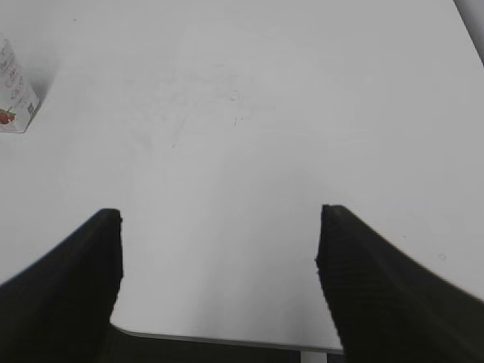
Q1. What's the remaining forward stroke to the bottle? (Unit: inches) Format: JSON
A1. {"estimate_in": 11.8}

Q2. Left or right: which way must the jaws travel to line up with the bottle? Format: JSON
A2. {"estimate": "left"}

